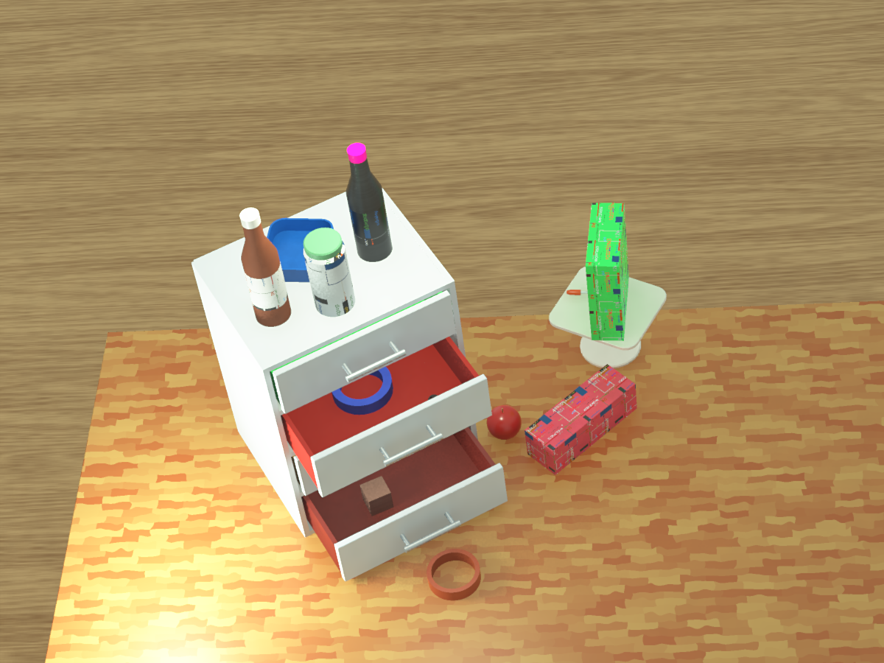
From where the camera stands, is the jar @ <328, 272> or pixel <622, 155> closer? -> the jar @ <328, 272>
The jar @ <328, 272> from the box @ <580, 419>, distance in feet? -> 2.0 ft
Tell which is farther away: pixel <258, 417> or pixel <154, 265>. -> pixel <154, 265>
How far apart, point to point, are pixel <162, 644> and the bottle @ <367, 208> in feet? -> 2.7 ft
